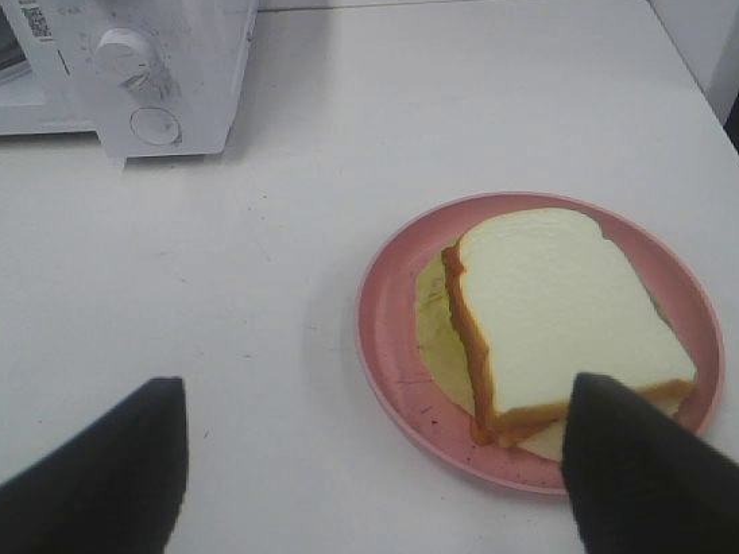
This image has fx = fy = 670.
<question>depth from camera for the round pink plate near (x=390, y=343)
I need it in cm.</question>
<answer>41.8cm</answer>
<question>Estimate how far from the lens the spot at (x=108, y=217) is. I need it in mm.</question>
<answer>514mm</answer>
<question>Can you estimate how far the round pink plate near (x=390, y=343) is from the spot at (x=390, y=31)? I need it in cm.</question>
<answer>37.4cm</answer>
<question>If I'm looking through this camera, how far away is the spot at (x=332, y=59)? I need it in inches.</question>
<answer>25.0in</answer>
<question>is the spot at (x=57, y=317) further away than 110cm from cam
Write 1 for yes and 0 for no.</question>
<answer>0</answer>
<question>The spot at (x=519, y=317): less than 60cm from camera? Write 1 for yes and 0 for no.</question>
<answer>1</answer>
